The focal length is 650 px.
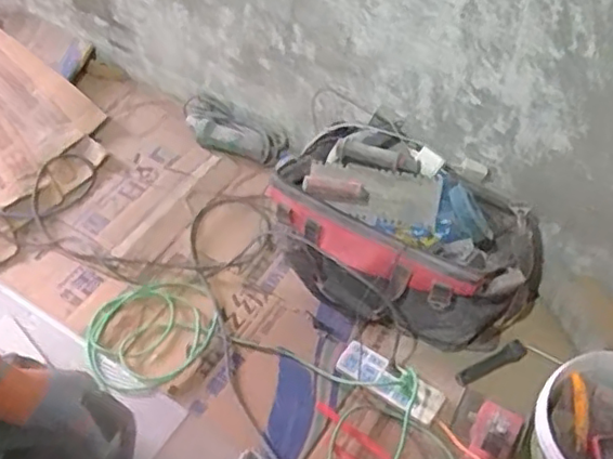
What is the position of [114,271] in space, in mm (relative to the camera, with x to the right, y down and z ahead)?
(-446, 97, 1509)

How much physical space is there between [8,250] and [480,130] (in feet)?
3.613

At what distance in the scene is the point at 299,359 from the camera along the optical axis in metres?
1.388

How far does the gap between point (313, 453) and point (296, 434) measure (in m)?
0.053

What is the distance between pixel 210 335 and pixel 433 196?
572 millimetres

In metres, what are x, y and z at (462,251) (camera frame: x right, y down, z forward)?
(0.296, 0.042, 1.230)

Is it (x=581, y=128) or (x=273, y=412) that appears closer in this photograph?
(x=581, y=128)

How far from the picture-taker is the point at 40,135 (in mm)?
1698

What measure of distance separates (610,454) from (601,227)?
47.2 centimetres

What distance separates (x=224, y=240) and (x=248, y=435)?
464mm

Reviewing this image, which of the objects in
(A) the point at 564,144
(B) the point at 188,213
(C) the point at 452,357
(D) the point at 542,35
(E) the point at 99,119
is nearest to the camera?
(D) the point at 542,35

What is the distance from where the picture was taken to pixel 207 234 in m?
1.549

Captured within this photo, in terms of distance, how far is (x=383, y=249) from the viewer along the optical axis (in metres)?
1.230

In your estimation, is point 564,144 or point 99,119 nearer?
point 564,144

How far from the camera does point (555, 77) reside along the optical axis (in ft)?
3.724

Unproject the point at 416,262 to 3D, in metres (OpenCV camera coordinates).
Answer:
(0.204, 0.061, 1.207)

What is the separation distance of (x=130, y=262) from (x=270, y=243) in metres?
0.328

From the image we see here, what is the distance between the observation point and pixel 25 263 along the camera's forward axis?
1.514 meters

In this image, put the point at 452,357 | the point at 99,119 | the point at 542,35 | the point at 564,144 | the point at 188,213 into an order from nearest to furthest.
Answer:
the point at 542,35, the point at 564,144, the point at 452,357, the point at 188,213, the point at 99,119

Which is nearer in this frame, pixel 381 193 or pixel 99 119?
pixel 381 193

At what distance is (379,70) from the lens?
135.6 centimetres

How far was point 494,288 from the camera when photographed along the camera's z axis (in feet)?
4.071

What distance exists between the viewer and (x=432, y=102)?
4.386ft
